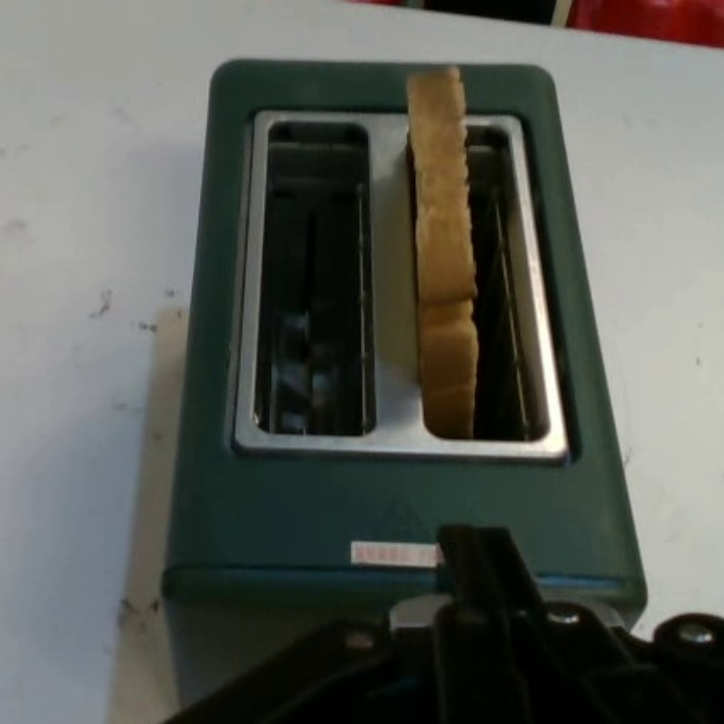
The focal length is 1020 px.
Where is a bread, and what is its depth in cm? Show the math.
Location: (443, 272)
Endpoints: (414, 255), (472, 253)
Size in pixels = √((472 − 414)² + (255 − 253)²) = 58 px
Real size ≈ 1.5 cm
Distance = focal length × real size / size in pixels = 1020 × 1.5 / 58 = 26.4 cm
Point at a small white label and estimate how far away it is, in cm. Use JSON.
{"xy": [392, 551], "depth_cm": 26.7}
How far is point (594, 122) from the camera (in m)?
0.597
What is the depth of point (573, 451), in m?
0.287
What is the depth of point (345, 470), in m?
0.280
